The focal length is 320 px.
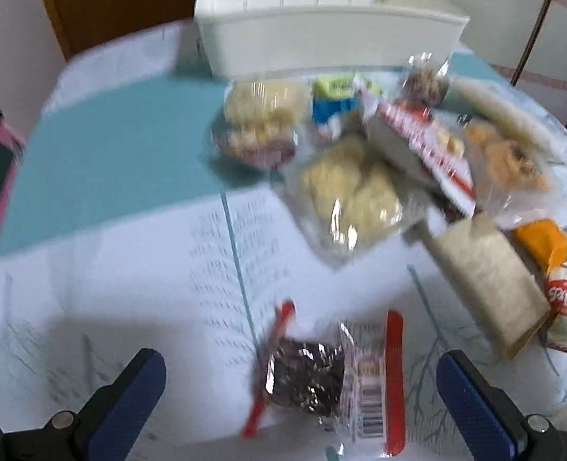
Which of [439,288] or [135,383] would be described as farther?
[439,288]

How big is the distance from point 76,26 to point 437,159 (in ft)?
5.350

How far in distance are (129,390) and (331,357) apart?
0.114 m

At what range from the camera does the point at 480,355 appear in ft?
0.521

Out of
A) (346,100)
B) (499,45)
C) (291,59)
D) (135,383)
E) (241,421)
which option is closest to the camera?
(135,383)

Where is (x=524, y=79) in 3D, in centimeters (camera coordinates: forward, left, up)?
(107.6, -110.8, 75.0)

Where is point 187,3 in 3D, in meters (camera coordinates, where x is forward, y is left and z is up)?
(1.149, 0.438, 1.035)

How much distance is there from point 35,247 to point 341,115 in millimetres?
278

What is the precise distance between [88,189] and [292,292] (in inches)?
7.69

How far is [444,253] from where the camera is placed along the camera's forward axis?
0.651 feet

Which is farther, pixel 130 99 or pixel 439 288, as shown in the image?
pixel 130 99

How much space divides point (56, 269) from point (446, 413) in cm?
27.8

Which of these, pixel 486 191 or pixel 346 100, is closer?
pixel 486 191

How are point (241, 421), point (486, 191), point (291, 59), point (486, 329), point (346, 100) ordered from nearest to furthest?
point (241, 421) → point (486, 329) → point (486, 191) → point (346, 100) → point (291, 59)

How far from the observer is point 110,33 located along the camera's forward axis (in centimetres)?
113.6

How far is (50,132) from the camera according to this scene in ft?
0.967

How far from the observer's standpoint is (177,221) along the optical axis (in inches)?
8.53

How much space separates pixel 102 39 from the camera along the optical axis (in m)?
1.141

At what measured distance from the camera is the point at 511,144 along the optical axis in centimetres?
20.8

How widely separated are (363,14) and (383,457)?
1.201 feet

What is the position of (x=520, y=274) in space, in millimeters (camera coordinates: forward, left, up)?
(185, -171, -28)

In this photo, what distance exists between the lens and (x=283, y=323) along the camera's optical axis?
0.175m

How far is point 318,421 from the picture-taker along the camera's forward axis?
144 mm
